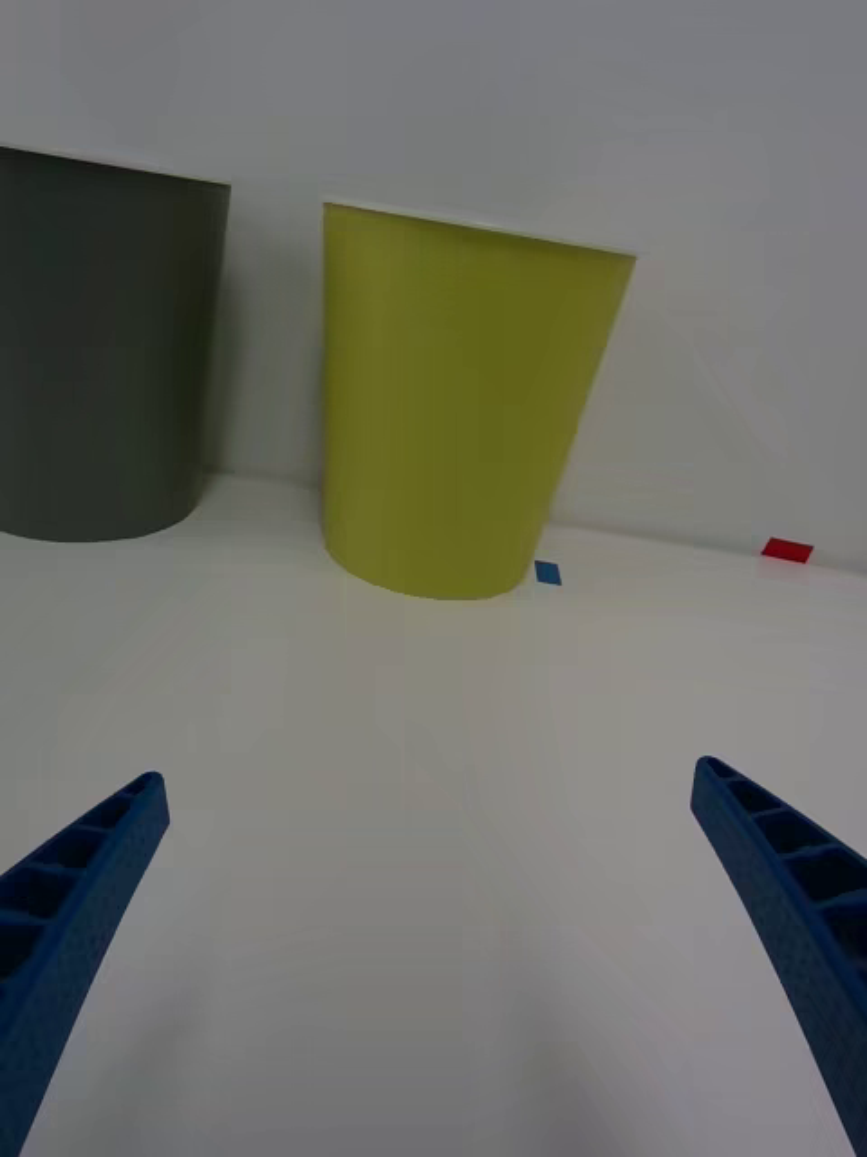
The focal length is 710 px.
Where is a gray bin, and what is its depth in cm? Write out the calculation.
Position in the image: (107, 308)
Edges: (78, 540), (115, 168)
Size in the image = √((115 − 78)² + (540 − 168)²) = 374 px
True size ≈ 22.7 cm
Depth = focal length × true size / size in the image = 710 × 22.7 / 374 = 43.1 cm
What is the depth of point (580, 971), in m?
0.25
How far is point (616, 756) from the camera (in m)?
0.36
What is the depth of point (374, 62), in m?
0.48
